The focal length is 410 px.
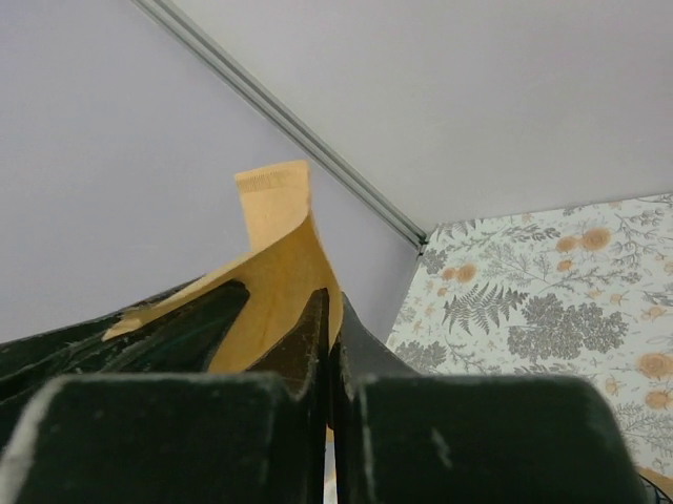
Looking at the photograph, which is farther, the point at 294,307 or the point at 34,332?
the point at 34,332

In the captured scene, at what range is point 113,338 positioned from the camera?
12.1 centimetres

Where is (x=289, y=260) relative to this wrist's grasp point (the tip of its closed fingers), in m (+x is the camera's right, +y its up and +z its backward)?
(-0.014, 0.015, 0.002)

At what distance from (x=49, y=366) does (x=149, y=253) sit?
558 millimetres

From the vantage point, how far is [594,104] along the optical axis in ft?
1.62

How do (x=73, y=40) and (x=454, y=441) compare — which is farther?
(x=73, y=40)

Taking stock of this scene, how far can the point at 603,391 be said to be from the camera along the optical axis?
0.48 metres

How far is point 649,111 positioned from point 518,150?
164mm

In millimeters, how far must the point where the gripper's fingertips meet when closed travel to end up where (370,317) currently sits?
734

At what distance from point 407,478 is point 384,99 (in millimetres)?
663

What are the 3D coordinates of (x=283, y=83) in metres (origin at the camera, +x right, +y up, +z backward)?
(-0.088, 0.292, -0.705)

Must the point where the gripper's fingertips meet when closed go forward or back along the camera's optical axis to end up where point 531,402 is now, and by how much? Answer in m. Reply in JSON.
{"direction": "back", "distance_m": 0.117}

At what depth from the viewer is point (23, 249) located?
1.786ft

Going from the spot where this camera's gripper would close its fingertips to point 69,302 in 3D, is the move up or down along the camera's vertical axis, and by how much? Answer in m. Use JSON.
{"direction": "down", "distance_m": 0.051}

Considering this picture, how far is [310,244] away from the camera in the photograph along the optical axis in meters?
0.14

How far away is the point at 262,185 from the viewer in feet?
0.52

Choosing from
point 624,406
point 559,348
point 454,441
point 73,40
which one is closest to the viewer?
point 454,441

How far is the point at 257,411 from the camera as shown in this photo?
0.03m

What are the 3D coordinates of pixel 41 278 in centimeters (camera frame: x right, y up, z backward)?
(-39.7, -3.4, -55.2)

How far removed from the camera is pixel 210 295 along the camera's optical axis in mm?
134

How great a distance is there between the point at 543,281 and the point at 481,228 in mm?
192

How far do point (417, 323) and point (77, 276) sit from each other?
1.843 feet

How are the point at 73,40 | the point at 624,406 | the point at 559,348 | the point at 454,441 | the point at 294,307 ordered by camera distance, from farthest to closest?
1. the point at 73,40
2. the point at 559,348
3. the point at 624,406
4. the point at 294,307
5. the point at 454,441

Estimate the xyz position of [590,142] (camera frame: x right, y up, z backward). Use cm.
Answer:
(34.0, 14.8, -54.3)

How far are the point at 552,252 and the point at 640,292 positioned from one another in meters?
0.14

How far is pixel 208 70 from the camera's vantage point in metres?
0.70

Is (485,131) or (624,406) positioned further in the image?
(485,131)
